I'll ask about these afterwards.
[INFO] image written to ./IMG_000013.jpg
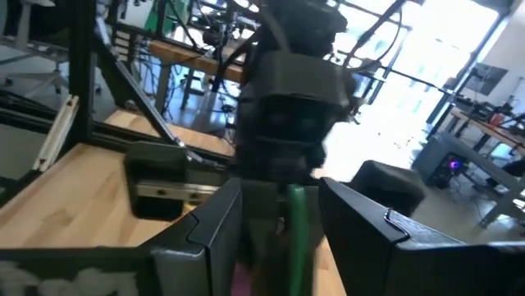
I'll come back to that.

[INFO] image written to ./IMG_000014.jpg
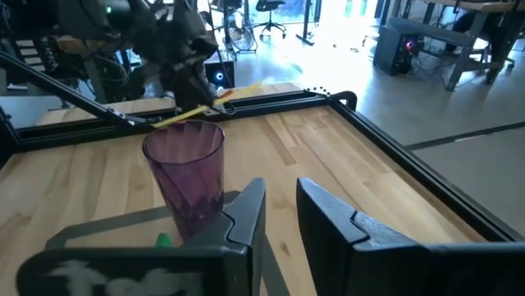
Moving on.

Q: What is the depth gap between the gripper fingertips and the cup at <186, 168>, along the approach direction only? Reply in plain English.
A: The approach depth from the fingertips to the cup at <186, 168> is about 14.9 cm.
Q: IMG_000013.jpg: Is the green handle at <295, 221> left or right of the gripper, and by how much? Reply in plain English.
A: The side-to-side move that centers the gripper on the green handle at <295, 221> is 0.7 cm right.
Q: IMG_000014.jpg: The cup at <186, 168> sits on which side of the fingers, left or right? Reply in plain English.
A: To line up with the cup at <186, 168>, the gripper must shift left.
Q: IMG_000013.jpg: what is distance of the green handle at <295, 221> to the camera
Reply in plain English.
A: The distance between the lens and the green handle at <295, 221> is 13.2 cm.
